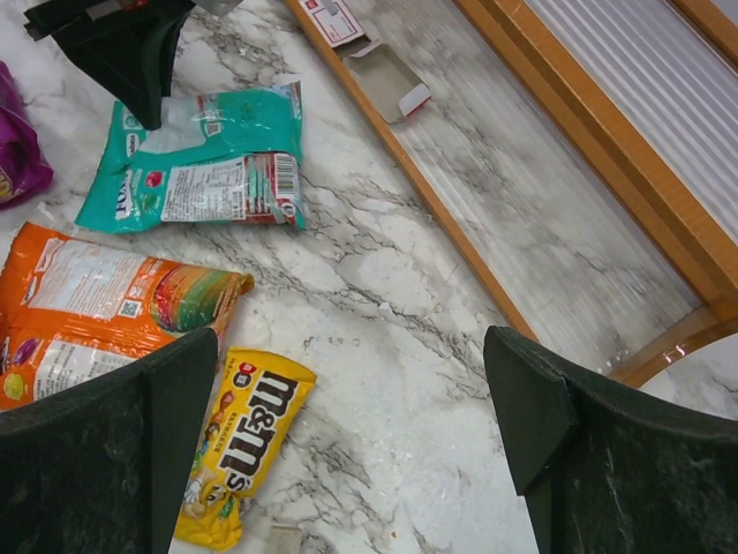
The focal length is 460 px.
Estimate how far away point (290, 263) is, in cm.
36.0
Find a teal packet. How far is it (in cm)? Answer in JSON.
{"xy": [221, 161], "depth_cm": 34.8}
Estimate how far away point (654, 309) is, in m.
0.390
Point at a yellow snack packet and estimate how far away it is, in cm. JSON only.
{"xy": [265, 387], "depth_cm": 30.6}
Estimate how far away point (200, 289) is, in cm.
31.5
